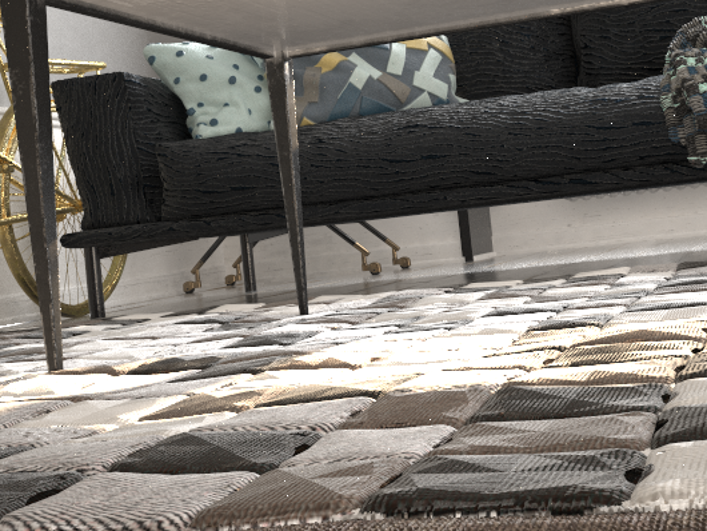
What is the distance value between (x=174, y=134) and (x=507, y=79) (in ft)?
2.78

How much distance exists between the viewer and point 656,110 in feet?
7.56

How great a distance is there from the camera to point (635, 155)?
2313mm

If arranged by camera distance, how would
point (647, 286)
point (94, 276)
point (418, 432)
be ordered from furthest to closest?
point (94, 276) → point (647, 286) → point (418, 432)

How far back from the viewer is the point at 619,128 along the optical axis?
7.59 feet

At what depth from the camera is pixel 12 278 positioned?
3364 mm

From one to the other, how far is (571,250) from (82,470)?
3.58 metres

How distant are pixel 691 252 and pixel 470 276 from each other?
1.87ft

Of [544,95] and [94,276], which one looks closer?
[544,95]

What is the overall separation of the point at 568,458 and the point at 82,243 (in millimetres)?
2337

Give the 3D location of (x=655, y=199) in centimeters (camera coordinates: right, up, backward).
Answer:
(110, 24, -424)

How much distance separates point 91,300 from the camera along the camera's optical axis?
9.26 feet

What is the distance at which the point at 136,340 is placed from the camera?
5.76ft

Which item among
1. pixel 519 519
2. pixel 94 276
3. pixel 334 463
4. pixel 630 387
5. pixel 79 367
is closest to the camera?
pixel 519 519

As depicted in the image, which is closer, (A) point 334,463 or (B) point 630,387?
(A) point 334,463

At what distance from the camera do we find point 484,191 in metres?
2.44

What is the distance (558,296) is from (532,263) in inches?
66.5

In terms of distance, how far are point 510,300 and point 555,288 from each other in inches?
5.5

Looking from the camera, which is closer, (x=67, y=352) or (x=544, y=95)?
(x=67, y=352)

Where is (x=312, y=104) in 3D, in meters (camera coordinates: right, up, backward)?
(-0.10, 0.38, -2.79)

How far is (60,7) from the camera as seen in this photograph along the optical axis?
143 cm

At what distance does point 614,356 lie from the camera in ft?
3.03

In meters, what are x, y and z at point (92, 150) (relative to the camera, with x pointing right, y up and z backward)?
(-0.61, 0.27, -2.80)
